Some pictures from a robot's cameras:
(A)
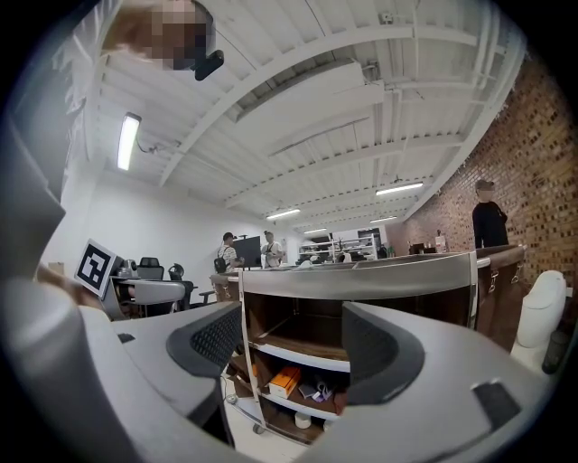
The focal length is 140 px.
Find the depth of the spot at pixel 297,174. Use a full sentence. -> Seen from the camera, the spot at pixel 297,174 lies at a depth of 9 ft.
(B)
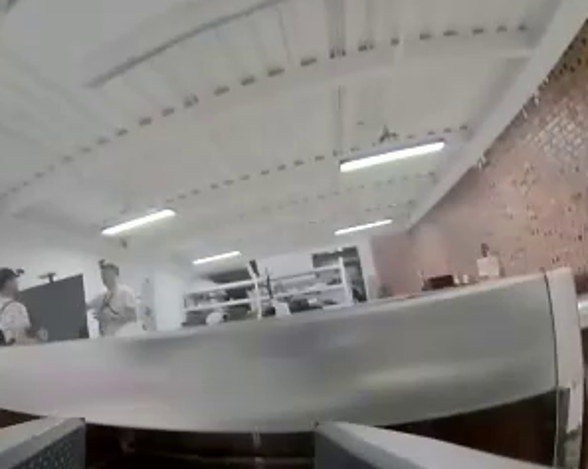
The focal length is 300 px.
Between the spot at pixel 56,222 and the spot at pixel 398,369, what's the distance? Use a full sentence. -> distance from the spot at pixel 56,222 to the spot at pixel 398,369 is roughly 16 ft
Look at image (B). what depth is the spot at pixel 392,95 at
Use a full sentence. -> The spot at pixel 392,95 is at a depth of 10 ft.
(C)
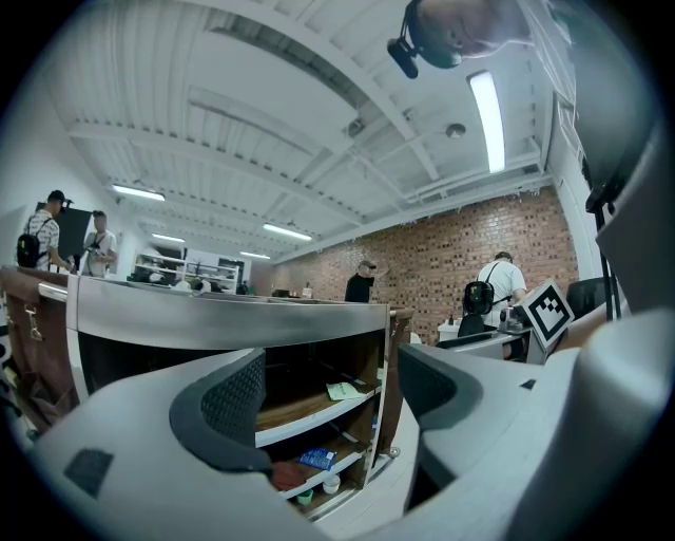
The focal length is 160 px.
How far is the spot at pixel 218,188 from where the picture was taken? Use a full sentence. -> The image puts the spot at pixel 218,188 at a depth of 8 ft.
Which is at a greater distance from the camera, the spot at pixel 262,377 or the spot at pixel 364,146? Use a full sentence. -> Checking the spot at pixel 262,377 against the spot at pixel 364,146, the farther from the camera turns out to be the spot at pixel 364,146.
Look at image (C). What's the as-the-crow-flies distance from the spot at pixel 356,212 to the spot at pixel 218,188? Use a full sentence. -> The spot at pixel 218,188 lies at a distance from the spot at pixel 356,212 of about 10 ft.
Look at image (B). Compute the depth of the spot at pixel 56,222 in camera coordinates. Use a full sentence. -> The distance from the camera to the spot at pixel 56,222 is 11 ft.
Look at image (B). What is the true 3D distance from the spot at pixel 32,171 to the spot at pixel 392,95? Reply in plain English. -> Straight-line distance, the spot at pixel 32,171 to the spot at pixel 392,95: 13 ft.
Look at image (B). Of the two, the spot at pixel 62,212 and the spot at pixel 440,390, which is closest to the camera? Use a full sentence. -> Of the spot at pixel 62,212 and the spot at pixel 440,390, the lower depth value goes to the spot at pixel 440,390.
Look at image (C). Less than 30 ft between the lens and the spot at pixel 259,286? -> Yes
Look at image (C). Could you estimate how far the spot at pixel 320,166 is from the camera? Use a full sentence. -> In camera coordinates, the spot at pixel 320,166 has a depth of 7 ft.
